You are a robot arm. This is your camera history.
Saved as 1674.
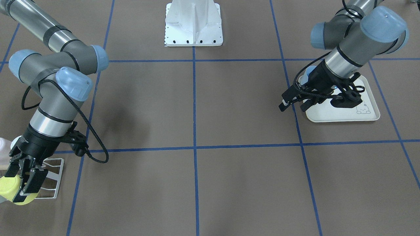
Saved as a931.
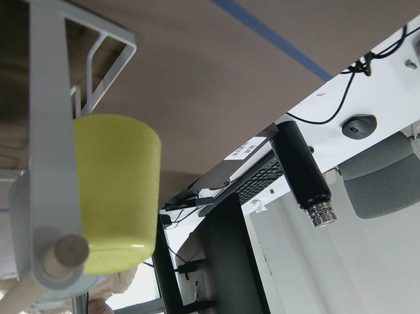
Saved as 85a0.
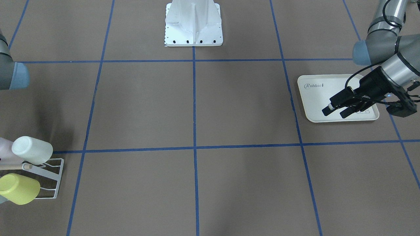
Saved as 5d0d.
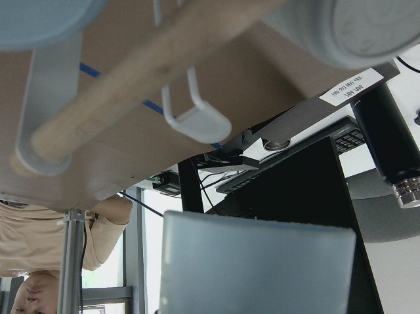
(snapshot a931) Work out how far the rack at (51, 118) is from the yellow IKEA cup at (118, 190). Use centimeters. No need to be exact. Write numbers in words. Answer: five centimetres
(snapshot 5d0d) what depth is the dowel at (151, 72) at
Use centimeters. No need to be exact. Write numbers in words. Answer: eight centimetres
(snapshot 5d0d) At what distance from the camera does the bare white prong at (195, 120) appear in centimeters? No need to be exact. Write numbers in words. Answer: thirteen centimetres
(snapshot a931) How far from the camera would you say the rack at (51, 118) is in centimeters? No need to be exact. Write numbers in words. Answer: fifteen centimetres
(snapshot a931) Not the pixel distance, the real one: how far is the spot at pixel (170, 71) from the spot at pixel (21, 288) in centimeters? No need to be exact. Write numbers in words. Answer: twenty-one centimetres
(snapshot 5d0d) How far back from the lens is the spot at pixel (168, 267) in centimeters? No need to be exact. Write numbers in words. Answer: eleven centimetres
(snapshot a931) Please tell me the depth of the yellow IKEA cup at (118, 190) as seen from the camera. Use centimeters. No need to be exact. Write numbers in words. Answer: seventeen centimetres
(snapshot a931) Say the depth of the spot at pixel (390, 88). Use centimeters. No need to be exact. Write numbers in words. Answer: sixty-seven centimetres
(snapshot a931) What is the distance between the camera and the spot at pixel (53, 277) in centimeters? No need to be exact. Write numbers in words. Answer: twelve centimetres
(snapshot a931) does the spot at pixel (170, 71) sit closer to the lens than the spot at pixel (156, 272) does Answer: yes
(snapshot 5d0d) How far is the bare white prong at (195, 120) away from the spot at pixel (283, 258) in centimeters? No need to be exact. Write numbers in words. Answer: six centimetres
